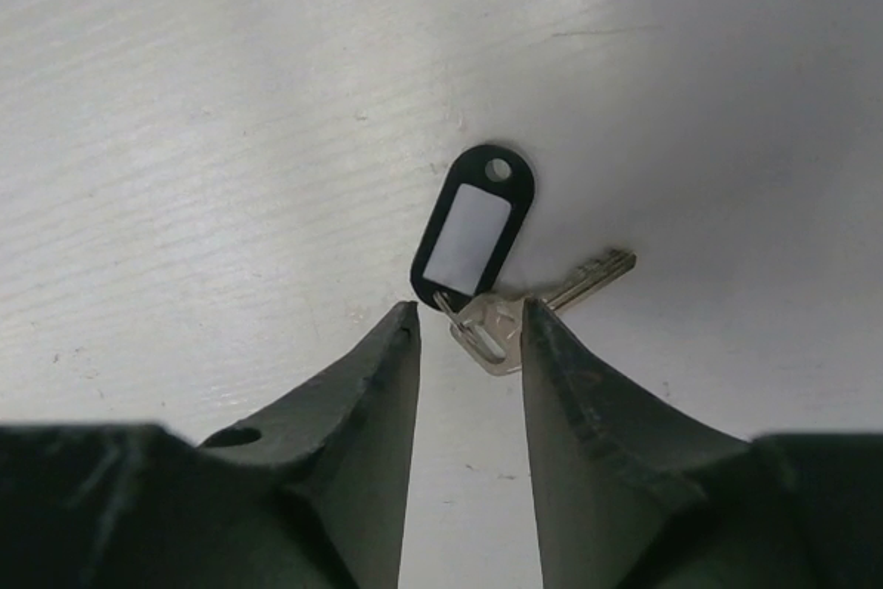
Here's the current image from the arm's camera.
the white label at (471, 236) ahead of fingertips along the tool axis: 26 mm
